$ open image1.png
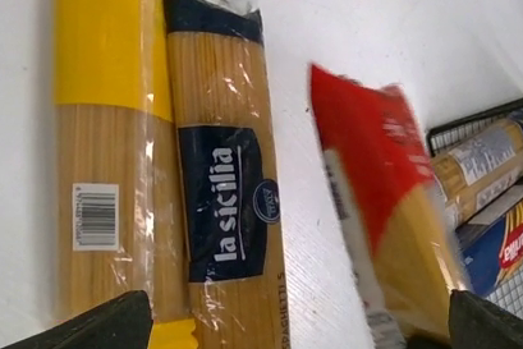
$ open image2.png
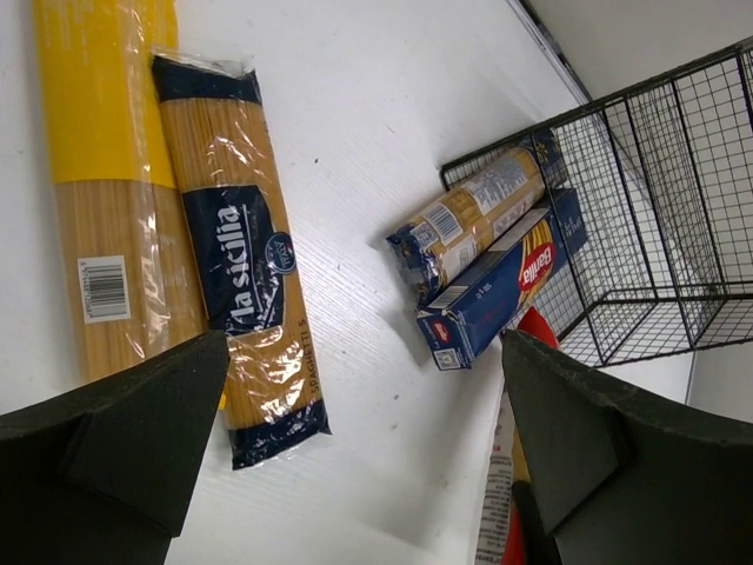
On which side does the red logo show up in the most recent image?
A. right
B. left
A. right
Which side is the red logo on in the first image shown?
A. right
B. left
A. right
